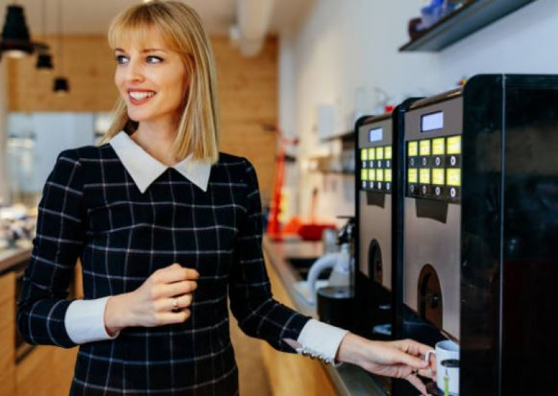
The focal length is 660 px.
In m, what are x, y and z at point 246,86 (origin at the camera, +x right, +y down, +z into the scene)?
(-0.40, -1.37, 8.15)

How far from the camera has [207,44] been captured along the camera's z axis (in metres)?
1.27

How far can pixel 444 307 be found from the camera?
99 centimetres

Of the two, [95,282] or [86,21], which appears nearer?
[95,282]

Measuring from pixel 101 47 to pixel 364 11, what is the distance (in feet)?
16.7

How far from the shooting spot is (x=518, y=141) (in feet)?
2.88

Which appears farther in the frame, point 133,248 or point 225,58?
point 225,58

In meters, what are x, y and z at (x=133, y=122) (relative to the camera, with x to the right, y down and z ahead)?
(-0.30, -0.16, 1.37)

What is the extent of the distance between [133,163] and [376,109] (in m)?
1.90

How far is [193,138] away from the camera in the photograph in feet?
4.26

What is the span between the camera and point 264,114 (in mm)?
8227

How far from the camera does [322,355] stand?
123cm

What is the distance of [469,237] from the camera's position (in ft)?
2.91

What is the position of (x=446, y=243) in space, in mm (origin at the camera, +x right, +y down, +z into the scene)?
(247, 67, 975)

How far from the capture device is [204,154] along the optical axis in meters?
1.28

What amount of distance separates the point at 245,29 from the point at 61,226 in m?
5.26

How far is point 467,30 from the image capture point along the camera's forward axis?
6.68 ft

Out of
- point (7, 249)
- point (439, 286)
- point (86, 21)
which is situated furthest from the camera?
point (86, 21)

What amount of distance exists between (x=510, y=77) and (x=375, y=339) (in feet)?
2.57

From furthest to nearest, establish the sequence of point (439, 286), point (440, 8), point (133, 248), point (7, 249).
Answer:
point (7, 249)
point (440, 8)
point (133, 248)
point (439, 286)

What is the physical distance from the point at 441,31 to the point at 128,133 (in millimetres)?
1119

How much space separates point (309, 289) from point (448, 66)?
36.5 inches

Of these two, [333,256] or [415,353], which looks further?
[333,256]
